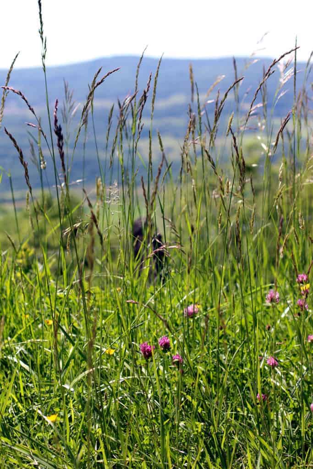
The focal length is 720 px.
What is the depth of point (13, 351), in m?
1.268
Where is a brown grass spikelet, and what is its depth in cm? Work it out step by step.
Pixel: (60, 140)
Edges: (55, 100), (65, 184)
Apparent size = sqrt((65 - 55)**2 + (184 - 100)**2) = 85 px
Real size ~ 10.5 cm
Distance from the camera = focal length * real size / apparent size = 720 * 10.5 / 85 = 88.9 cm
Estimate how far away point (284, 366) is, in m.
1.307
